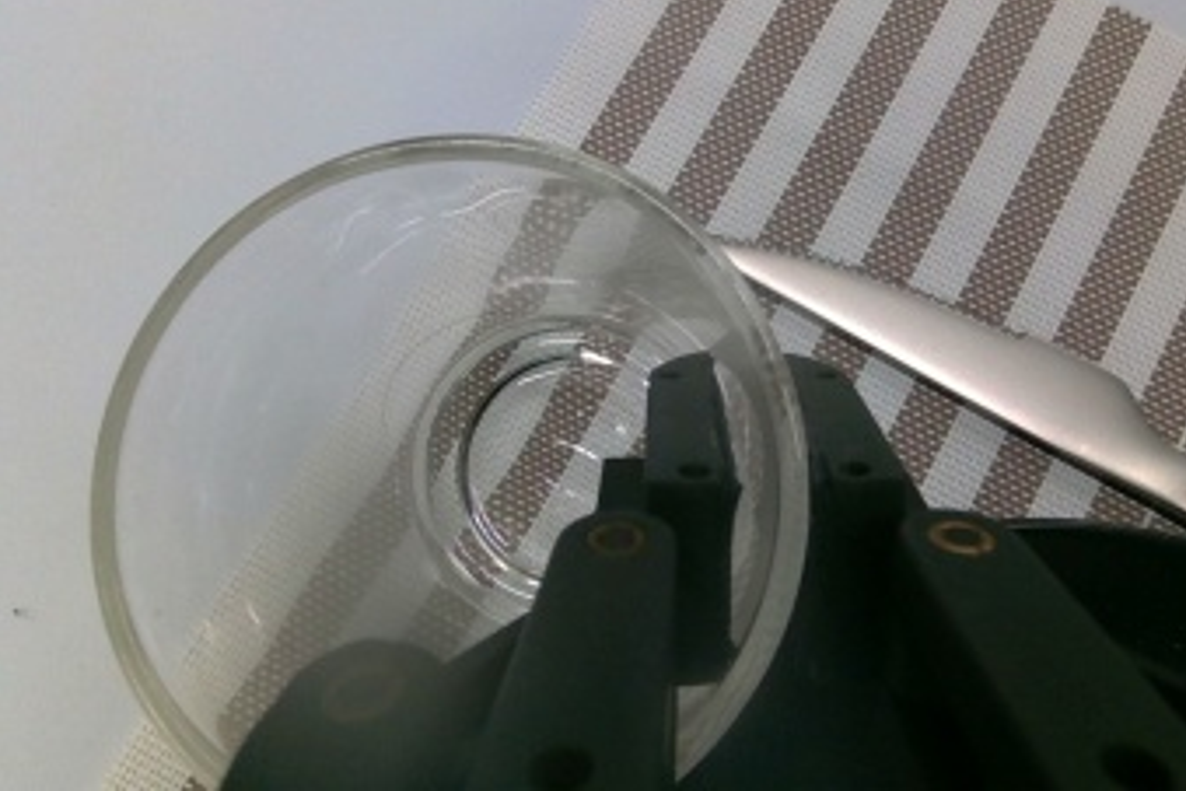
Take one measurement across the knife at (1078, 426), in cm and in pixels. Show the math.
Physical size ≈ 2.1 cm
Opposite edges: (1063, 456), (1107, 373)
Apparent size = √((1107 − 1063)² + (456 − 373)²) = 94 px
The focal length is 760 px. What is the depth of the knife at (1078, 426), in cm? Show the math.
Depth = focal length × physical size ÷ apparent size = 760 × 2.1 ÷ 94 = 17.0 cm
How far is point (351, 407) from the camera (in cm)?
17.4
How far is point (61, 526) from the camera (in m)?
0.160
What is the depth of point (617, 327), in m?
0.171
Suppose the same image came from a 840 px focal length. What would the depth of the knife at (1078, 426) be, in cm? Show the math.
Depth = focal length × physical size ÷ apparent size = 840 × 2.1 ÷ 94 = 18.8 cm
